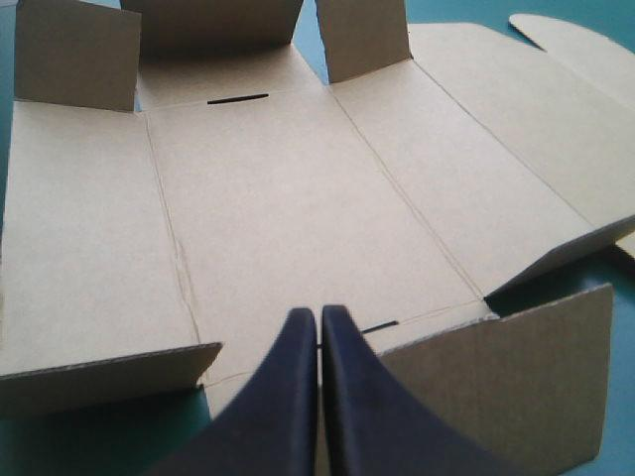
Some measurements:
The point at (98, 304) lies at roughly 30.6 cm from the camera.
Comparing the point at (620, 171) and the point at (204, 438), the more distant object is the point at (620, 171).
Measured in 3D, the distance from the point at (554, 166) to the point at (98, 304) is 37.6 cm.
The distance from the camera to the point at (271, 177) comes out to 40.3 cm.
